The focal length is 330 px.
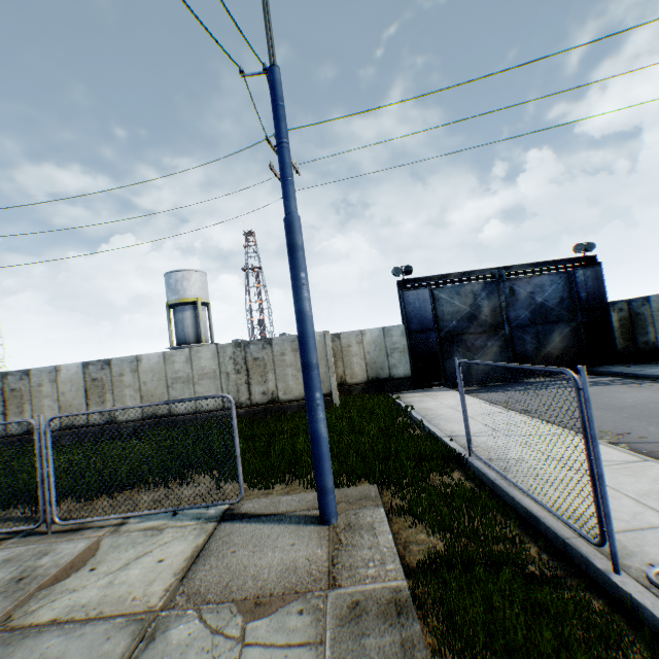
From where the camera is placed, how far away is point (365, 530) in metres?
4.94

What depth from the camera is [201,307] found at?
3328cm

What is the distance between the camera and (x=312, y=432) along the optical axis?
535cm

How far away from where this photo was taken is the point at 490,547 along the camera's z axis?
4234 millimetres

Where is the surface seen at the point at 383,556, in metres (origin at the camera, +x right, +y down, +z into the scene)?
(0.70, 2.96, 4.29)

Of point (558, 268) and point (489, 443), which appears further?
point (558, 268)

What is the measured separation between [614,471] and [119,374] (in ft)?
56.0

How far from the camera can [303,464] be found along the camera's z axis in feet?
26.5

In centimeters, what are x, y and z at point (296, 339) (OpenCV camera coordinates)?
(-151, 44, 1485)

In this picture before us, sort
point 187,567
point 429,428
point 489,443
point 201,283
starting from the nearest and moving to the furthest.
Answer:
point 187,567
point 489,443
point 429,428
point 201,283

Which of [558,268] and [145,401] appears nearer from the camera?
[145,401]

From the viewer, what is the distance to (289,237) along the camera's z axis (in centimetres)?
554

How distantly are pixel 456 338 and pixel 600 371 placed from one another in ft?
23.0

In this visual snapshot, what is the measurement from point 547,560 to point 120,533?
6.62 m

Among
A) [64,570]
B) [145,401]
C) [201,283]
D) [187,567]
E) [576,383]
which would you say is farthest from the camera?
[201,283]

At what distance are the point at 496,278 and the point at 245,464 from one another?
16028 mm

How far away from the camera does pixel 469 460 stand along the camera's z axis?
7109 millimetres

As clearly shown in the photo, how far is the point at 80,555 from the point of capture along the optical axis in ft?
17.3

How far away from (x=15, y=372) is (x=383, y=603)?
18704 millimetres

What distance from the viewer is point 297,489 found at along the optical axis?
7.20 meters

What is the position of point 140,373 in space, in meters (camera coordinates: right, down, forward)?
(-8.52, 1.97, 14.85)

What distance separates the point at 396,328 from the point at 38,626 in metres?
16.3

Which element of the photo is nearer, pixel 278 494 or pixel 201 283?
pixel 278 494
